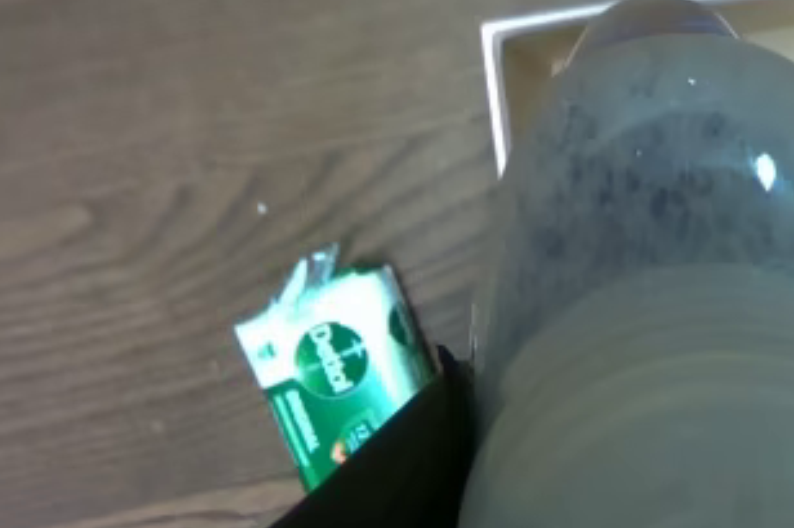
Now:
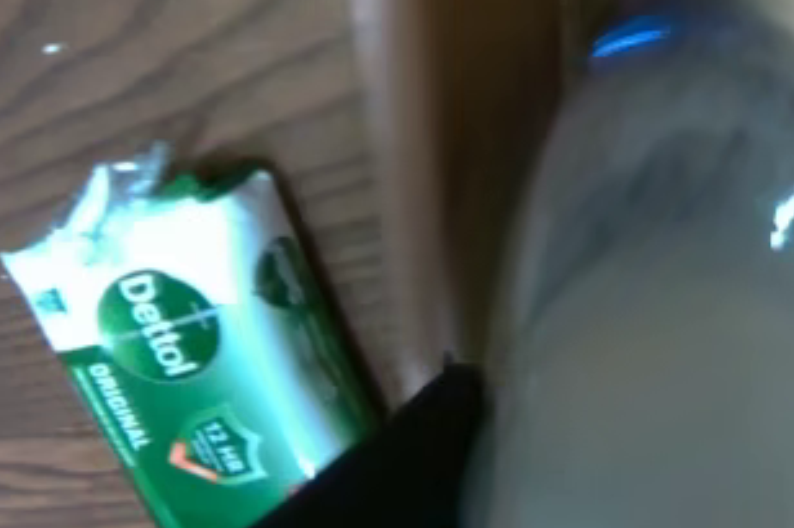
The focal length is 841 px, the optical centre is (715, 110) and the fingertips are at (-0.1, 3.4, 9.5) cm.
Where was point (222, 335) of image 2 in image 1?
[369, 361]
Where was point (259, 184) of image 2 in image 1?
[386, 272]
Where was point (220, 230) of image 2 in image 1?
[371, 291]
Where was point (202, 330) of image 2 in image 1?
[357, 359]
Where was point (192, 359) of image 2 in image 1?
[350, 379]
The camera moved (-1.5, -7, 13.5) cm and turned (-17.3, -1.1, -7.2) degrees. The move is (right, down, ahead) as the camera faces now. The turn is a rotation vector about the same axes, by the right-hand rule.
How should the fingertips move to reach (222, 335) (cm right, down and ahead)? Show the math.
In image 1: (369, 361)
Lens distortion: small
Without the rotation = (369, 361) rotated by (17.3, 1.1, 7.2) degrees = (387, 58)
Shift in y = 58 - 335 = -277 px
Pixels from centre = 58 - 110 = -52 px
Depth = (focal length * move down - pixels from centre * move ahead) / shift = (841 * (-7) - (-52) * 13.5) / (-277) = (-5887 - (-702)) / (-277) = -5185 / (-277) = 18.7 cm
Right of the camera ≈ -11.1 cm
Down from the camera ≈ 5.1 cm
From the fingertips = (right, down, depth) - fingertips = (-11.1, 5.1, 18.7) - (-0.1, 3.4, 9.5) = (-11.0, 1.7, 9.2) cm
Between the fingers? no
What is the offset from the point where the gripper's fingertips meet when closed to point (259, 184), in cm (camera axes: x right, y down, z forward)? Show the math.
In image 1: (386, 272)
Lens distortion: small
Without the rotation = (386, 272) rotated by (17.3, 1.1, 7.2) degrees = (405, -25)
Shift in y = -25 - 184 = -209 px
Pixels from centre = -25 - 110 = -135 px
Depth = (focal length * move down - pixels from centre * move ahead) / shift = (841 * (-7) - (-135) * 13.5) / (-209) = (-5887 - (-1822.5)) / (-209) = -4064.5 / (-209) = 19.4 cm
Right of the camera = (x - centre x) * depth / focal length = (259 - 715) * 19.4 / 841 = -10.5 cm
Down from the camera = (y - centre y) * depth / focal length = (184 - 110) * 19.4 / 841 = 1.7 cm
From the fingertips = (right, down, depth) - fingertips = (-10.5, 1.7, 19.4) - (-0.1, 3.4, 9.5) = (-10.4, -1.7, 9.9) cm
Between the fingers? no
